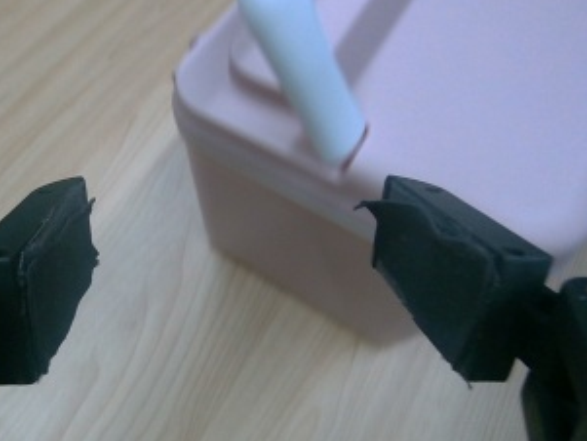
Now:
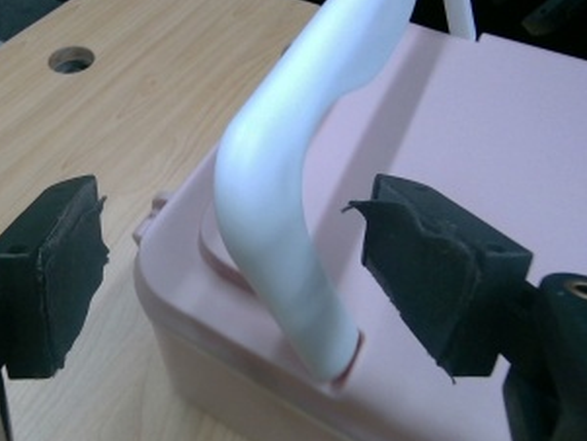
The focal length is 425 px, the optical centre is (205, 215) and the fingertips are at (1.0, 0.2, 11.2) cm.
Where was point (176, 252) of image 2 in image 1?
[209, 76]
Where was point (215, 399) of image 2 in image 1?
[245, 236]
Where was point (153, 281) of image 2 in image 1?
[188, 98]
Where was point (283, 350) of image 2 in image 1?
[300, 144]
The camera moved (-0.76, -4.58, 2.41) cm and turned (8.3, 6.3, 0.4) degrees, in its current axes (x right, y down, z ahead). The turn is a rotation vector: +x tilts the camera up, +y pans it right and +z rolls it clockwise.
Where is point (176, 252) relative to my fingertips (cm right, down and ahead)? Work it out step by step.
In image 1: (209, 76)
Lens distortion: small
Without the rotation = (209, 76) rotated by (-8.3, -6.3, -0.4) degrees = (162, 141)
Shift in y = 141 - 252 = -111 px
Pixels from centre = 141 - 215 = -74 px
Depth = (focal length · move down - pixels from centre · move ahead) / shift = (425 · (-4.58) - (-74) · 2.41) / (-111) = (-1946.5 - (-178.34)) / (-111) = -1768.16 / (-111) = 15.9 cm
Right of the camera = (x - centre x) · depth / focal length = (176 - 205) · 15.9 / 425 = -1.1 cm
Down from the camera = (y - centre y) · depth / focal length = (252 - 215) · 15.9 / 425 = 1.4 cm
Offset = (right, down, depth) - fingertips = (-1.1, 1.4, 15.9) - (1.0, 0.2, 11.2) = (-2.1, 1.2, 4.7) cm
If I closed now, would that point be between the fingertips? no
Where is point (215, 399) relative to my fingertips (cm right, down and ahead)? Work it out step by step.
In image 1: (245, 236)
Lens distortion: small
Without the rotation = (245, 236) rotated by (-8.3, -6.3, -0.4) degrees = (199, 298)
Shift in y = 298 - 399 = -101 px
Pixels from centre = 298 - 215 = 83 px
Depth = (focal length · move down - pixels from centre · move ahead) / shift = (425 · (-4.58) - 83 · 2.41) / (-101) = (-1946.5 - 200.03) / (-101) = -2146.53 / (-101) = 21.3 cm
Right of the camera = (x - centre x) · depth / focal length = (215 - 205) · 21.3 / 425 = 0.5 cm
Down from the camera = (y - centre y) · depth / focal length = (399 - 215) · 21.3 / 425 = 9.2 cm
Offset = (right, down, depth) - fingertips = (0.5, 9.2, 21.3) - (1.0, 0.2, 11.2) = (-0.5, 9.0, 10.1) cm
If I closed now, would that point be between the fingertips? no
